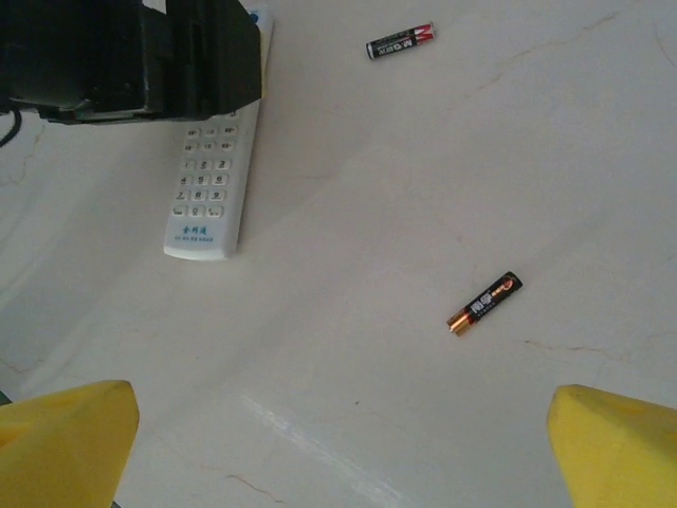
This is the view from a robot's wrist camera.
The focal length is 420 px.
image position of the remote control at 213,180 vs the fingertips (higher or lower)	Higher
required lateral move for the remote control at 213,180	Left
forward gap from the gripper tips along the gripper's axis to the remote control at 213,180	190 millimeters
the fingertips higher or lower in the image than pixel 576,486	Higher
